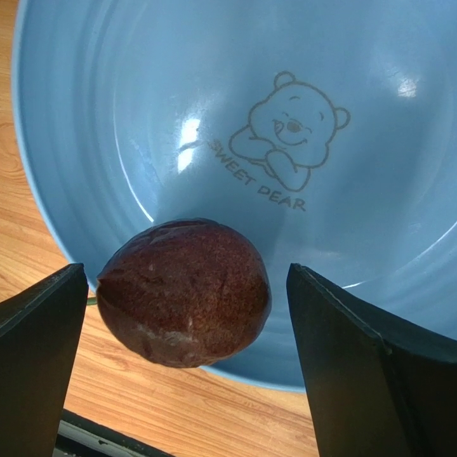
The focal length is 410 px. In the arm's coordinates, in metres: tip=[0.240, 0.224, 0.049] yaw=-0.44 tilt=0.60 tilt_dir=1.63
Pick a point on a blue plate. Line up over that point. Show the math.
Blue plate: pixel (405, 219)
Going straight down, the gripper lands at: (185, 274)
Offset right in the image: about 0.074 m
Offset up in the image: about 0.018 m
Image right, in the arm's axes = (cos(yaw), sin(yaw)) = (cos(-0.44), sin(-0.44)) = (0.905, -0.426)
Image up, in the arm's axes = (-sin(yaw), cos(yaw)) = (0.426, 0.905)
Move = offset right * image right + offset up * image up = 0.074 * (0.905, -0.426) + 0.018 * (0.426, 0.905) = (0.075, -0.015) m
New position = tip + move = (0.240, 0.224) + (0.075, -0.015) = (0.315, 0.209) m
Distance to move = sqrt(0.075^2 + (-0.015)^2) = 0.076 m
Lined up before moving (within 0.02 m)? 0.076 >= 0.02, so no
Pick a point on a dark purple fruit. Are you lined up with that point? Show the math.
Dark purple fruit: pixel (186, 309)
Going straight down, the gripper lands at: (185, 274)
Offset right in the image: about 0.008 m
Offset up in the image: about -0.002 m
Image right, in the arm's axes = (cos(yaw), sin(yaw)) = (cos(-0.44), sin(-0.44)) = (0.905, -0.426)
Image up, in the arm's axes = (-sin(yaw), cos(yaw)) = (0.426, 0.905)
Move = offset right * image right + offset up * image up = 0.008 * (0.905, -0.426) + (-0.002) * (0.426, 0.905) = (0.006, -0.005) m
New position = tip + move = (0.240, 0.224) + (0.006, -0.005) = (0.246, 0.219) m
Distance to move = sqrt(0.006^2 + (-0.005)^2) = 0.008 m
Lined up (within 0.02 m)? 0.008 < 0.02, so yes
